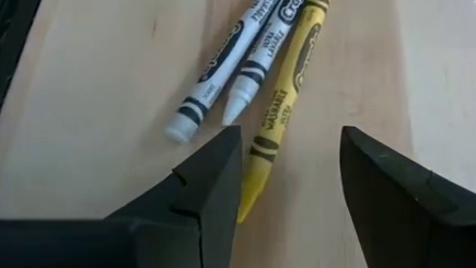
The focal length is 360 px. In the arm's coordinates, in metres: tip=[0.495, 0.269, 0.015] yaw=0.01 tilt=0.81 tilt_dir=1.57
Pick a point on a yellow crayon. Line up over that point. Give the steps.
Yellow crayon: at (283, 100)
Spot straight below the gripper: (296, 155)
Error right in the picture ≈ -0.004 m
Error up in the picture ≈ 0.017 m
Picture right, in the arm's axes = (cos(yaw), sin(yaw)) = (cos(0.01), sin(0.01)) = (1.000, 0.010)
Picture up, in the arm's axes = (-sin(yaw), cos(yaw)) = (-0.010, 1.000)
Move = error right * picture right + error up * picture up = -0.004 * (1.000, 0.010) + 0.017 * (-0.010, 1.000) = (-0.004, 0.017) m
New position = tip + move = (0.495, 0.269) + (-0.004, 0.017) = (0.491, 0.286) m
Distance to move = sqrt((-0.004)^2 + 0.017^2) = 0.017 m
Already lined up (within 0.02 m)? 0.017 < 0.02, so yes
